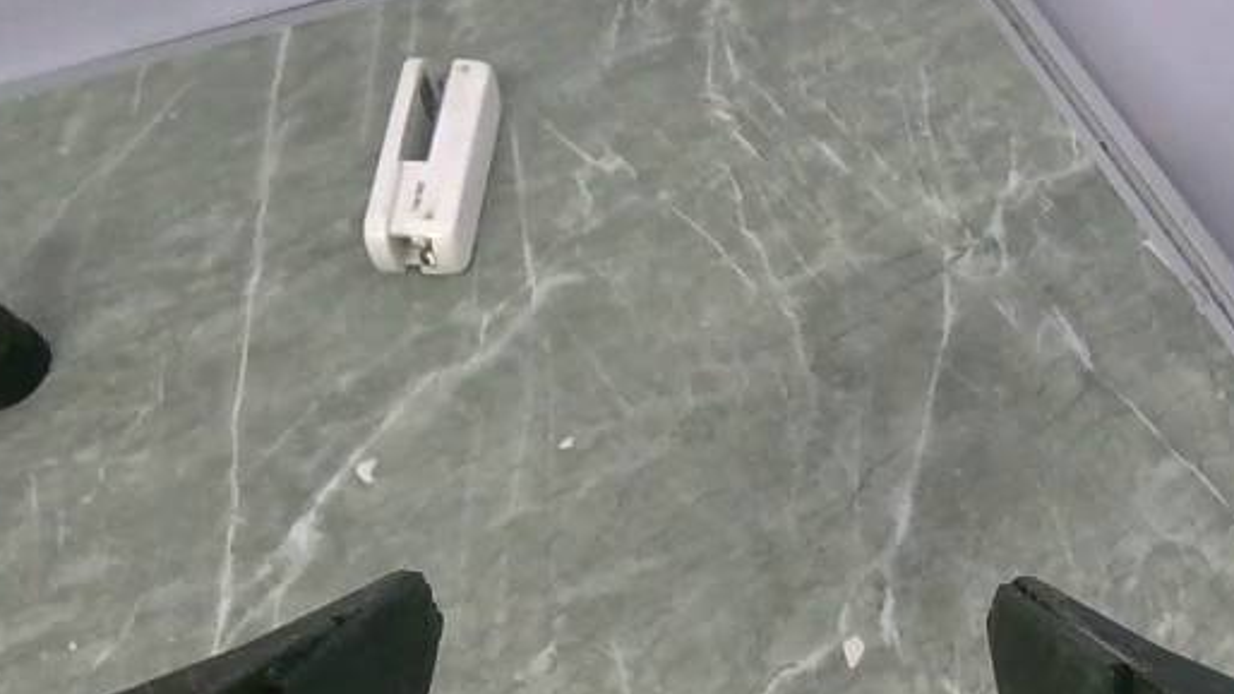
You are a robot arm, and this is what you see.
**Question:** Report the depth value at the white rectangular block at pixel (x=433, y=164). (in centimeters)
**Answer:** 38.4 cm

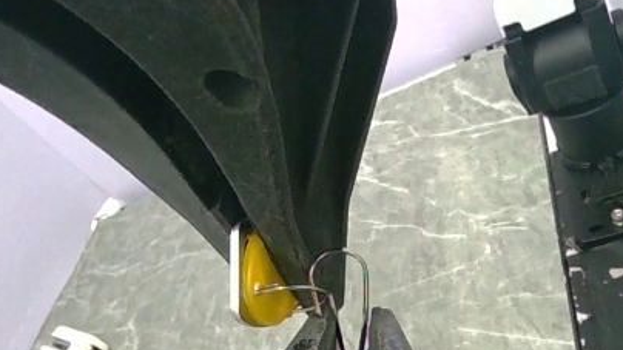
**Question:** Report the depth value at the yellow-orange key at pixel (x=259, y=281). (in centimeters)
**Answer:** 13.0 cm

